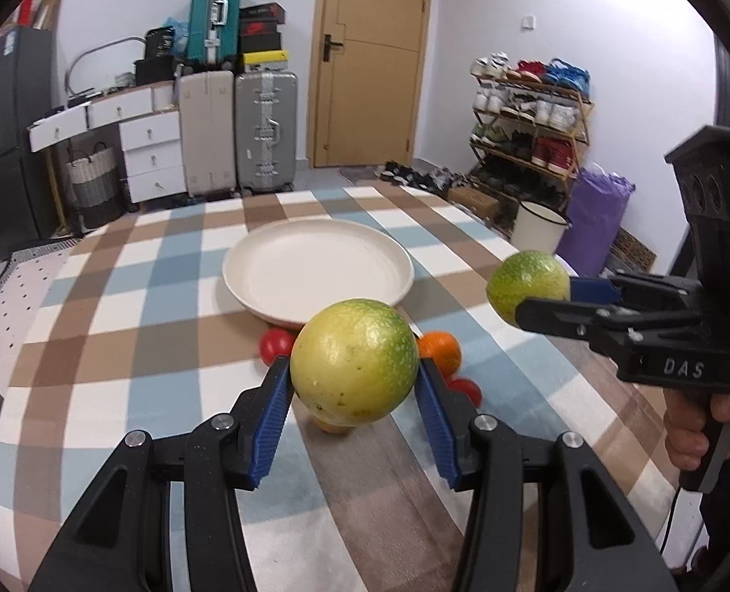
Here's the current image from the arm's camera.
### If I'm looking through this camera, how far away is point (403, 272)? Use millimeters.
about 392 millimeters

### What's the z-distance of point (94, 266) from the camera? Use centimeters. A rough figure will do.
about 36 centimeters

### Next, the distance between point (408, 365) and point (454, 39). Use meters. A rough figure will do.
about 3.47 meters

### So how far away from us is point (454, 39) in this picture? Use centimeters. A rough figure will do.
about 219 centimeters

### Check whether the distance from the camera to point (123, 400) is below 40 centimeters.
yes

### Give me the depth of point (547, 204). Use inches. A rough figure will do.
about 62 inches

